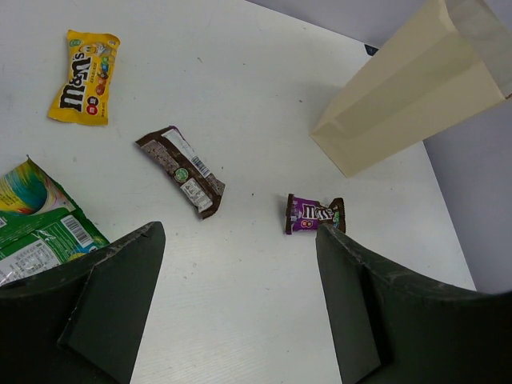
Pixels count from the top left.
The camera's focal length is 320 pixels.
jaw tip to the tall tan kraft paper bag at x=443, y=70 distance - 16.0 in.
